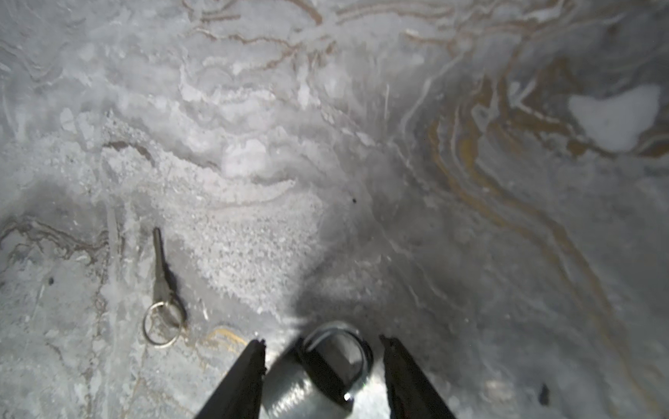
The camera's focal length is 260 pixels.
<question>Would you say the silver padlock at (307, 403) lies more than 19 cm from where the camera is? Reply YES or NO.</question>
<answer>NO</answer>
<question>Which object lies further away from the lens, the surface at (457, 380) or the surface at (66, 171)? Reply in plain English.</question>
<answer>Measured from the camera, the farther of the surface at (457, 380) and the surface at (66, 171) is the surface at (66, 171).</answer>
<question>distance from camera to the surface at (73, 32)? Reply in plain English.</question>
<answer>As far as I can tell, the surface at (73, 32) is 13.9 cm from the camera.</answer>
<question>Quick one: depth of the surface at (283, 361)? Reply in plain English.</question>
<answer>Seen from the camera, the surface at (283, 361) lies at a depth of 10.4 cm.</answer>
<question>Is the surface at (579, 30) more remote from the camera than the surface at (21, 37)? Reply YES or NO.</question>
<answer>NO</answer>
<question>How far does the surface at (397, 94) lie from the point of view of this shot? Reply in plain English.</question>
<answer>From the lens, the surface at (397, 94) is about 9.7 cm away.</answer>
